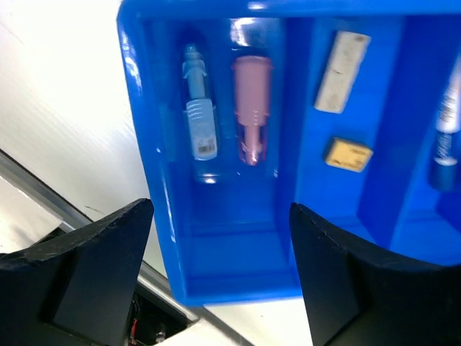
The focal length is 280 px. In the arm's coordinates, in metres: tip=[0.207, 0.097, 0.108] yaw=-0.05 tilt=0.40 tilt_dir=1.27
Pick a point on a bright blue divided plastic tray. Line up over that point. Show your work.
Bright blue divided plastic tray: pixel (223, 230)
Spot straight below the gripper: (212, 148)
Gap right in the image ≈ 0.008 m
Gap up in the image ≈ -0.086 m
Image right, in the arm's axes = (cos(yaw), sin(yaw)) = (cos(-0.05), sin(-0.05)) = (0.999, -0.050)
Image up, in the arm's axes = (-sin(yaw), cos(yaw)) = (0.050, 0.999)
Move = gap right · image right + gap up · image up = 0.008 · (0.999, -0.050) + (-0.086) · (0.050, 0.999) = (0.004, -0.086) m
New position = tip + move = (0.207, 0.097) + (0.004, -0.086) = (0.211, 0.011) m
Distance to move = √(0.004² + (-0.086)²) = 0.086 m
Lined up already (within 0.02 m)? 0.086 ≥ 0.02, so no
